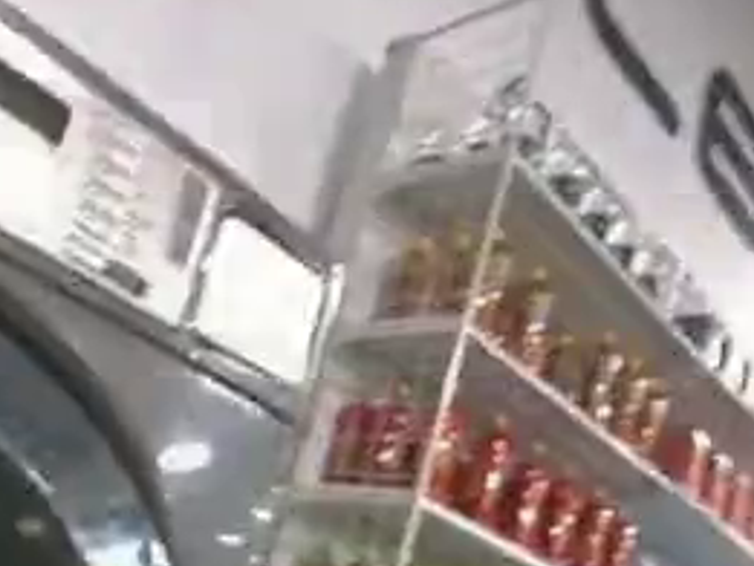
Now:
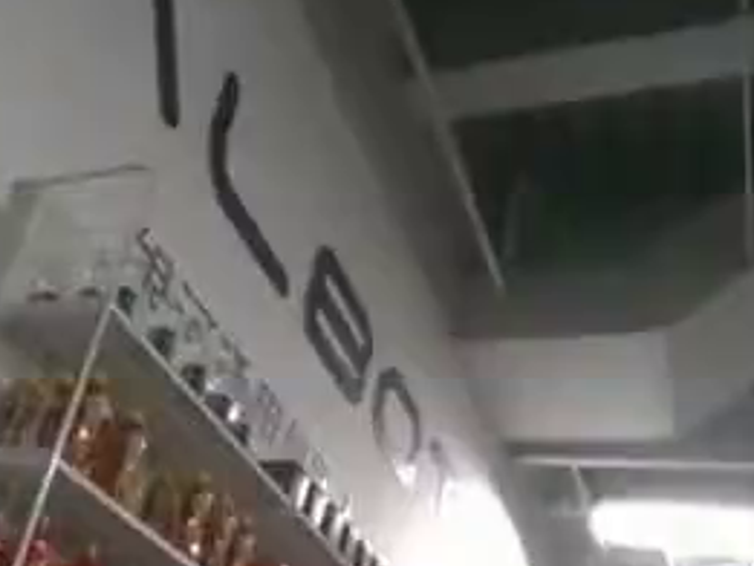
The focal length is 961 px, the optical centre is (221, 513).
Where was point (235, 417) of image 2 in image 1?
[641, 269]
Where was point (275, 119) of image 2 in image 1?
out of view
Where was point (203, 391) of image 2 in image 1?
[607, 242]
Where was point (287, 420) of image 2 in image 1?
[681, 273]
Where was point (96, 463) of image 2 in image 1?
[503, 328]
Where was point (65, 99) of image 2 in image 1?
out of view
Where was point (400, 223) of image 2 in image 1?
out of view
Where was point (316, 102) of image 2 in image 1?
out of view
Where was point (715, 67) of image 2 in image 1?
out of view
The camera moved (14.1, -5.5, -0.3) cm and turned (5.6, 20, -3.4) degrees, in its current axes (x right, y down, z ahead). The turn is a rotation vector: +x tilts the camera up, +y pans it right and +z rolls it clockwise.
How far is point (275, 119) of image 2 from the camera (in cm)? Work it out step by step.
Match in image 1: out of view, so can't triangulate
Depth by eye ≈ 334.3 cm
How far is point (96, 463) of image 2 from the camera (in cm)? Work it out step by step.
Match in image 1: (503, 328)
Lens distortion: small
With the camera's turn undone = (503, 328) rotated by (-5.6, -20, 3.4) degrees = (165, 436)
Parallax in x = 165 - 96 = 69 px
Pixels from centre = 165 - 221 = -56 px
Depth = (focal length * move right - pixels from centre * move ahead) / parallax = (961 * 14.1 - (-56) * (-0.3)) / 69 = (13550.1 - 16.8) / 69 = 13533.3 / 69 = 196.1 cm
